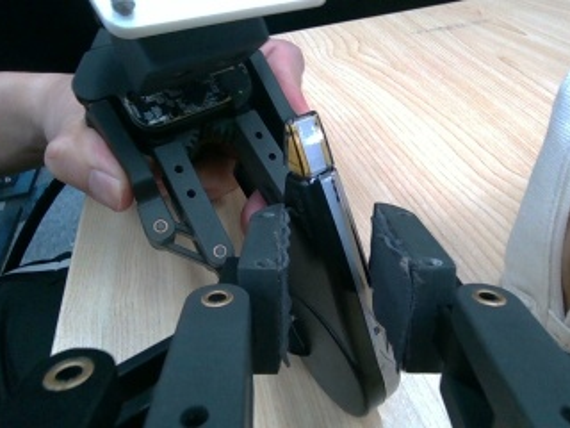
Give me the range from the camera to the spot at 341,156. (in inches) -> 10.0 in
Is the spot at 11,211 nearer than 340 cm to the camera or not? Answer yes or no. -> yes
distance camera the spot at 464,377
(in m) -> 0.069 m
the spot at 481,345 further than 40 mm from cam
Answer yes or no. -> yes
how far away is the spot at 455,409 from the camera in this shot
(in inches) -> 2.7 in
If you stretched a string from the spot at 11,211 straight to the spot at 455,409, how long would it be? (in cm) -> 171.0 cm
